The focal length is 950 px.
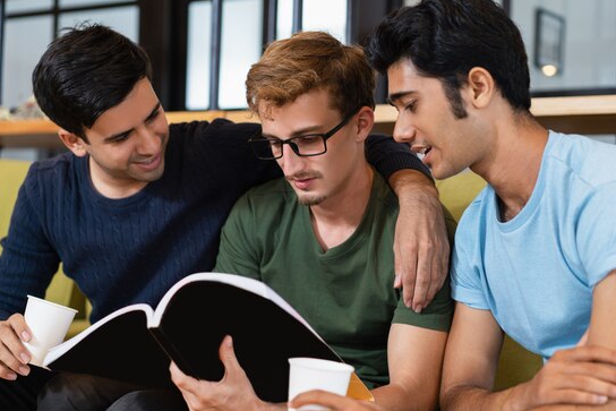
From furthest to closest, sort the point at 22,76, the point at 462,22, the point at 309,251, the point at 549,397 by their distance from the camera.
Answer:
the point at 22,76 → the point at 309,251 → the point at 462,22 → the point at 549,397

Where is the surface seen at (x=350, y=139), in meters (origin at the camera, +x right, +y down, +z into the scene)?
(0.07, -0.11, 1.65)

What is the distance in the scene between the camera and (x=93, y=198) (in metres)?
1.88

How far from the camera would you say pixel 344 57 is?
65.8 inches

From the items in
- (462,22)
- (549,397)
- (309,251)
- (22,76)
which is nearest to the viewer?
(549,397)

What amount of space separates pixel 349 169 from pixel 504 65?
14.0 inches

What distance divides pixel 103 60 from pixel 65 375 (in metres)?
0.58

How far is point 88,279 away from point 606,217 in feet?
3.56

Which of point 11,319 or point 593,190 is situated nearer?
point 593,190

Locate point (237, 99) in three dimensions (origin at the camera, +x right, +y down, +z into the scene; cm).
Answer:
(-34, -52, 461)

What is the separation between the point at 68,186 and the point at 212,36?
42.8 inches

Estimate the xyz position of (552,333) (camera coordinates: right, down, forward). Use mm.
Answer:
(353, 185, 1374)

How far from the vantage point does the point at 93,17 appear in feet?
15.7

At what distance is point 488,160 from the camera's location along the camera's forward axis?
1.39 m

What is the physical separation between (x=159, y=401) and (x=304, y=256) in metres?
0.36

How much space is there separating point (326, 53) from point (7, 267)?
31.1 inches

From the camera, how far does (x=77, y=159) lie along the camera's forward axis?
1.97m

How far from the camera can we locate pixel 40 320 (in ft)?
5.03

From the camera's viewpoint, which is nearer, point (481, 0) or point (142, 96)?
point (481, 0)

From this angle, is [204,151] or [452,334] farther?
[204,151]

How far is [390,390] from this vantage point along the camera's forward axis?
4.62ft

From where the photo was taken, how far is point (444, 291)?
1516mm

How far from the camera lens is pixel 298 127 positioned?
5.21 ft
